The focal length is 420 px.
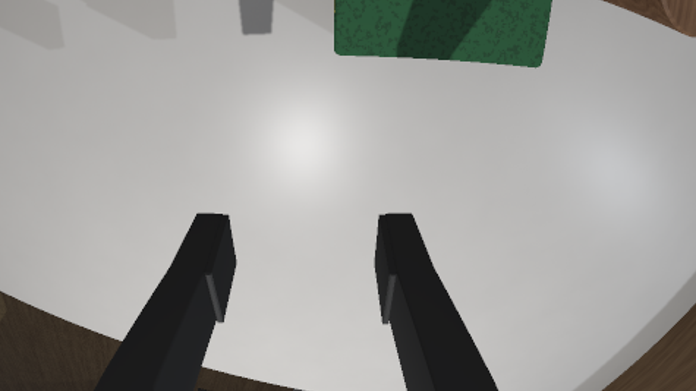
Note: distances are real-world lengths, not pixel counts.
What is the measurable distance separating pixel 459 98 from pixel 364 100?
53 mm

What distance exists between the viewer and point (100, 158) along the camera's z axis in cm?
23.8

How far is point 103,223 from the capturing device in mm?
269

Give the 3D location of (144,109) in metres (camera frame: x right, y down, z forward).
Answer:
(-0.118, -0.049, 0.220)

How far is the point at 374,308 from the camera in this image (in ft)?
1.05

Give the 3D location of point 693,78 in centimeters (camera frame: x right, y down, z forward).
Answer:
(23.9, -7.4, 21.3)

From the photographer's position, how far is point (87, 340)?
4.886 ft

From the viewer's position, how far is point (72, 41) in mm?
192

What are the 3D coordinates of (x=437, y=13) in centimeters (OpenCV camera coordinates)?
(3.9, -7.6, 16.3)

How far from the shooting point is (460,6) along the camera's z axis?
0.530 feet

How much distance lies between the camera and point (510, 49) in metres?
0.17

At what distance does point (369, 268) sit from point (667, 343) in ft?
1.54

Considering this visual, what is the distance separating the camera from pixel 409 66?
0.695ft

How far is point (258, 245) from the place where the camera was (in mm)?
281
